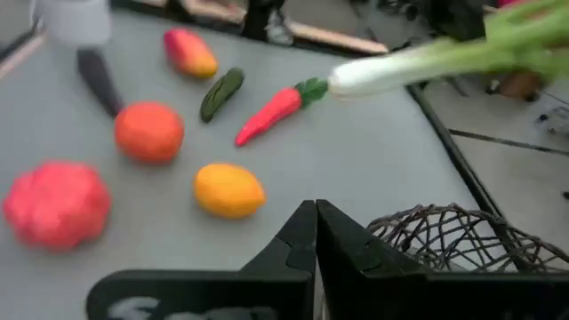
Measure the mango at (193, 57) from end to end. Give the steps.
Physical size ≈ 10.6 cm
Edge pixels: (167, 31), (212, 76)
Size in pixels = √((212 - 167)² + (76 - 31)²) = 64 px
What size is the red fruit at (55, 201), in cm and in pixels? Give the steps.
Physical size ≈ 7.6 cm
Edge pixels: (39, 166), (75, 246)
Size in pixels = √((75 - 39)² + (246 - 166)²) = 88 px
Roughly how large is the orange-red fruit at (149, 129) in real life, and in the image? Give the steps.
Physical size ≈ 6.9 cm
Edge pixels: (149, 101), (149, 163)
Size in pixels = 163 - 101 = 62 px
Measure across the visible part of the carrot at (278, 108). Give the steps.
Physical size ≈ 3.6 cm
Edge pixels: (272, 98), (284, 118)
Size in pixels = √((284 - 272)² + (118 - 98)²) = 23 px
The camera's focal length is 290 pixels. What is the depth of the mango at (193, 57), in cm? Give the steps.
Distance from the camera = focal length × physical size / size in pixels = 290 × 10.6 / 64 = 48.0 cm
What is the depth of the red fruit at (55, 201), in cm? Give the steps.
Distance from the camera = focal length × physical size / size in pixels = 290 × 7.6 / 88 = 25.0 cm
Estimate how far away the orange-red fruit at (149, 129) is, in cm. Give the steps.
Distance from the camera = focal length × physical size / size in pixels = 290 × 6.9 / 62 = 32.3 cm
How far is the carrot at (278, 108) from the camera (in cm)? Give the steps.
Distance from the camera = focal length × physical size / size in pixels = 290 × 3.6 / 23 = 45.4 cm
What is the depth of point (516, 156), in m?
2.226
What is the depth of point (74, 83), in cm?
40.8
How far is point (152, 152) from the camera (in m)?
0.318
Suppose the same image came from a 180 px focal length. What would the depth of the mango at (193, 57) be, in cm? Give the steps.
Distance from the camera = focal length × physical size / size in pixels = 180 × 10.6 / 64 = 29.8 cm
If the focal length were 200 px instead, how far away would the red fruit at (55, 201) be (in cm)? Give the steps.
Distance from the camera = focal length × physical size / size in pixels = 200 × 7.6 / 88 = 17.3 cm
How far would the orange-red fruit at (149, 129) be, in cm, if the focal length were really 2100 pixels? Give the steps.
Distance from the camera = focal length × physical size / size in pixels = 2100 × 6.9 / 62 = 233.7 cm
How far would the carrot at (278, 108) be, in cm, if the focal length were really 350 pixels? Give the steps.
Distance from the camera = focal length × physical size / size in pixels = 350 × 3.6 / 23 = 54.8 cm
